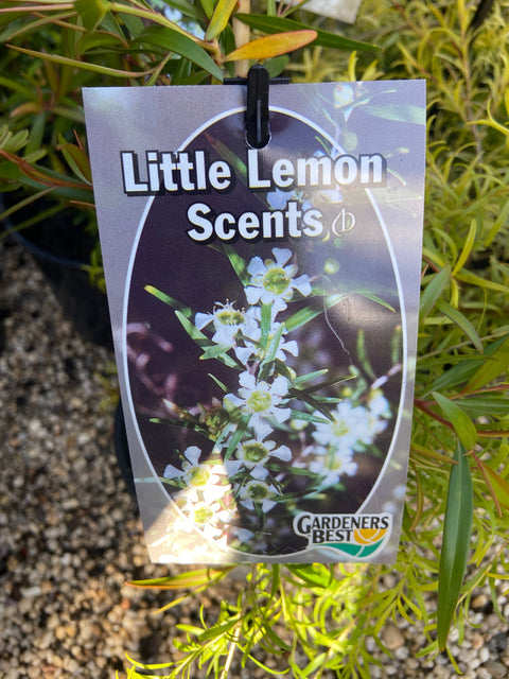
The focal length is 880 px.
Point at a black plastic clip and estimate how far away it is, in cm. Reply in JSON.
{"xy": [258, 107], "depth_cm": 21.9}
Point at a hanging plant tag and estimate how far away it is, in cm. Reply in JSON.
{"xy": [262, 314], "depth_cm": 24.3}
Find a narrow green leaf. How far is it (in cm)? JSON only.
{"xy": [454, 542], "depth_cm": 24.4}
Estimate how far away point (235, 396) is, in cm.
25.5
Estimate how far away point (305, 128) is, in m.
0.224
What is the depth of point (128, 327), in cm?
24.5
